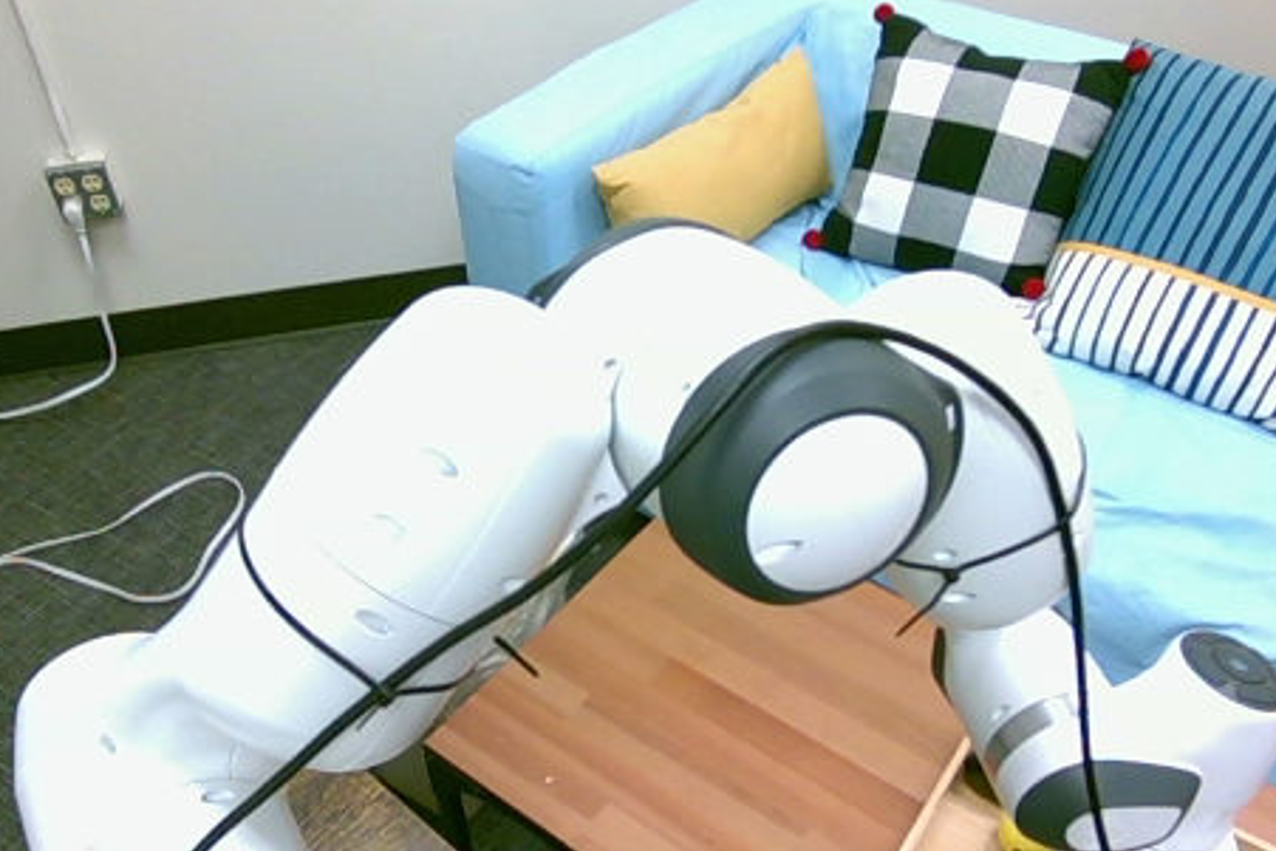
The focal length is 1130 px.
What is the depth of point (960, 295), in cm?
46.7
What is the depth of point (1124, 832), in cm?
67.0
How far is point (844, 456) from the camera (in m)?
0.377
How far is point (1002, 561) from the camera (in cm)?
50.6
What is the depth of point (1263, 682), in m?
0.652
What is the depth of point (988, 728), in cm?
71.0
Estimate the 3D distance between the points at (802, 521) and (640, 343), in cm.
10.0
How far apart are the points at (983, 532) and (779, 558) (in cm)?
14.6
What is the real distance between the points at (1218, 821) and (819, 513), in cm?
49.2
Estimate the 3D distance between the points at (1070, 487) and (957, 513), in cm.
5.5
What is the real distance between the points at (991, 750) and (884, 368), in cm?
39.4
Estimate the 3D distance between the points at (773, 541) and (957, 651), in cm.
40.1
